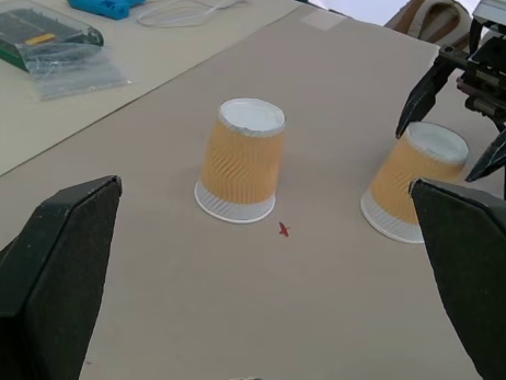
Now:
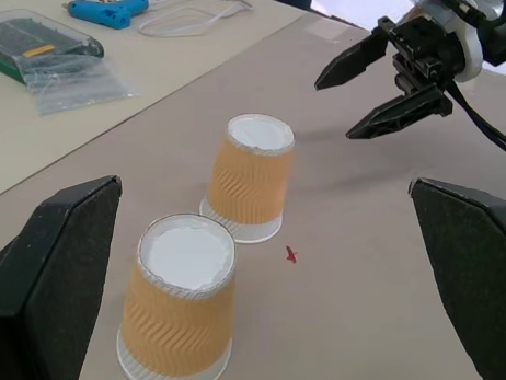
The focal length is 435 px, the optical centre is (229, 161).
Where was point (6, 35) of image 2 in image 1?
[8, 25]
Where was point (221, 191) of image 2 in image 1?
[215, 170]
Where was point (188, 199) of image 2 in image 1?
[185, 181]
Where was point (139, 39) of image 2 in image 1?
[138, 29]
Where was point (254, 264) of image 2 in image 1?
[247, 241]
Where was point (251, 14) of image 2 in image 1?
[248, 6]
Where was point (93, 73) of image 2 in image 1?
[93, 61]
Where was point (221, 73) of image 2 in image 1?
[218, 63]
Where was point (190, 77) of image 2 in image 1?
[187, 66]
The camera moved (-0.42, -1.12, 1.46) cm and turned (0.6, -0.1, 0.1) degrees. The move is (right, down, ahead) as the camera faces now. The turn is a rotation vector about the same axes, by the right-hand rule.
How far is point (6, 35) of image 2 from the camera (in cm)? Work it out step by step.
Same point in image 1: (8, 25)
Lens distortion: small
Corrected for the turn = (8, 25) rotated by (-0.6, 0.1, -0.1) degrees = (9, 30)
Shift in y = 30 - 35 = -5 px, too small to triangulate
Estimated depth: about 52.4 cm
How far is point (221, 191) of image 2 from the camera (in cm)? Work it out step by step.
Same point in image 1: (215, 170)
Lens distortion: small
Corrected for the turn = (215, 170) rotated by (-0.6, 0.1, -0.1) degrees = (216, 175)
Shift in y = 175 - 191 = -16 px
Pixels from centre = 175 - 161 = 14 px
Depth = (focal length * move down - pixels from centre * move ahead) / shift = (435 * (-1.12) - 14 * 1.46) / (-16) = (-487.2 - 20.44) / (-16) = -507.64 / (-16) = 31.7 cm
